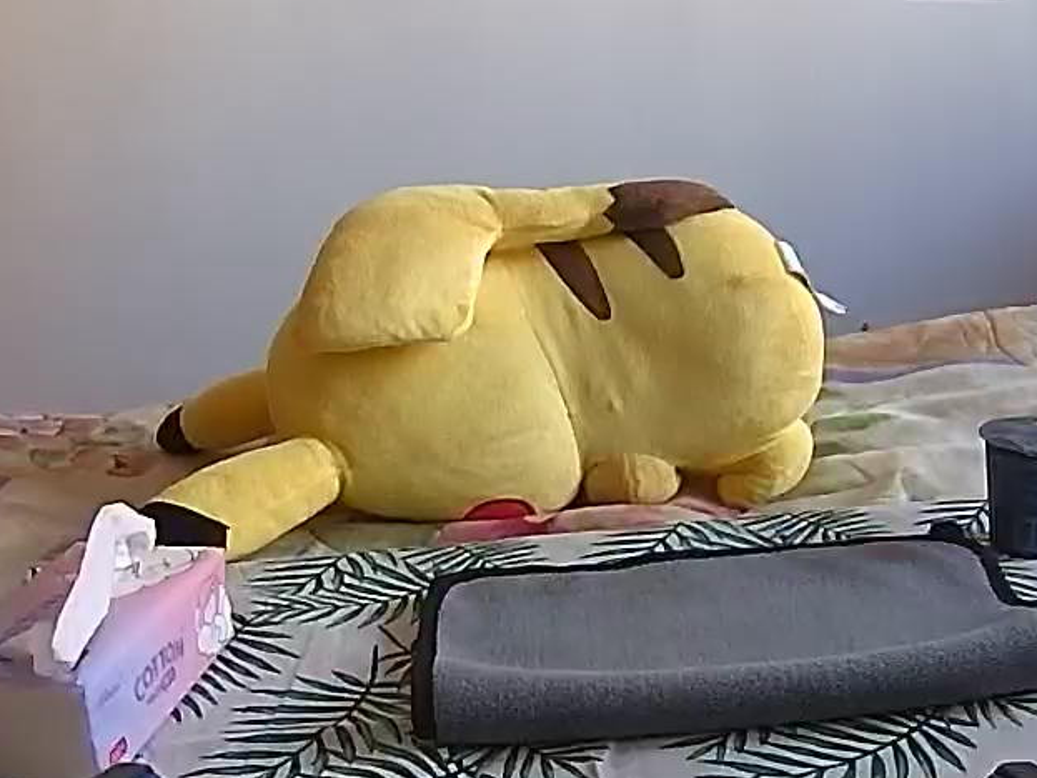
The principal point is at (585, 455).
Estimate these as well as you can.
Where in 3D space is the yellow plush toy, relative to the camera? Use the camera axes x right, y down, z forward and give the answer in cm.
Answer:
[-2.4, -9.0, 82.6]
